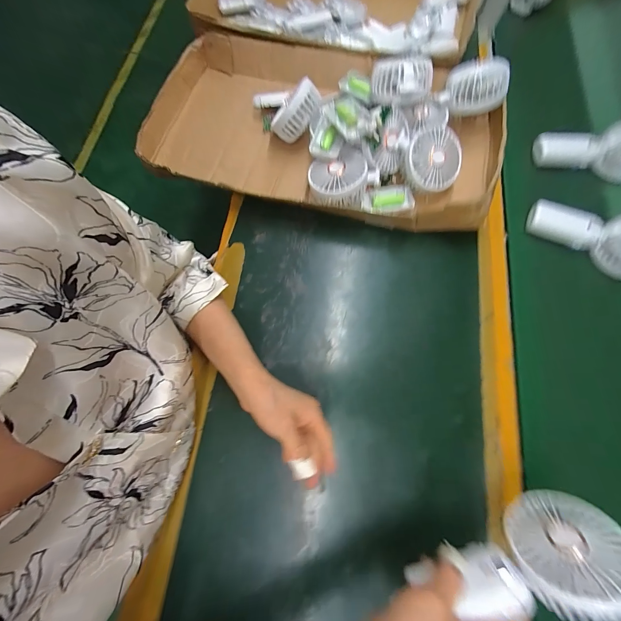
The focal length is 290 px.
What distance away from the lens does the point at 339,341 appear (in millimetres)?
396

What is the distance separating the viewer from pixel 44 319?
175 mm

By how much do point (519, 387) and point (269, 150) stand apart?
0.669 m

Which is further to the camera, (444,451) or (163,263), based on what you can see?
(444,451)

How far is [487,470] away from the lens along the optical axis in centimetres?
33.1

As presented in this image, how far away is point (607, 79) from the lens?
2.122 feet

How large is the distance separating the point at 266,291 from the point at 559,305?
53.8 cm

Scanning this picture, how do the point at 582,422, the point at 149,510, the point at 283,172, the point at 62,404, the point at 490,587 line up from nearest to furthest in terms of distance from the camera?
the point at 62,404
the point at 490,587
the point at 149,510
the point at 283,172
the point at 582,422

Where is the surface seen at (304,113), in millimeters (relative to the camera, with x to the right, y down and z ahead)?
(-10, -305, 449)

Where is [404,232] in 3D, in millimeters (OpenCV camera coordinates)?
(144, -119, 444)

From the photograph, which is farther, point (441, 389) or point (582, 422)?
point (582, 422)

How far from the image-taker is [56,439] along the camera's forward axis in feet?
0.647

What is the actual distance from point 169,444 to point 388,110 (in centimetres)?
48.8

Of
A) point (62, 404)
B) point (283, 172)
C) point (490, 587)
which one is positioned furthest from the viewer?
point (283, 172)

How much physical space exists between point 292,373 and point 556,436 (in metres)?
0.538

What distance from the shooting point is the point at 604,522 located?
248 millimetres

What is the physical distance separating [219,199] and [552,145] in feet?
3.899

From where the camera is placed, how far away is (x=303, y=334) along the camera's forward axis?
40.2cm

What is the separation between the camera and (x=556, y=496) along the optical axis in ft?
0.904

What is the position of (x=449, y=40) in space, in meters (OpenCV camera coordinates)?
(0.278, -0.541, 0.581)

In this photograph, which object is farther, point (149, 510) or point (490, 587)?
point (149, 510)

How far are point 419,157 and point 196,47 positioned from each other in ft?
1.463

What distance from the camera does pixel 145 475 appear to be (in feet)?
0.914
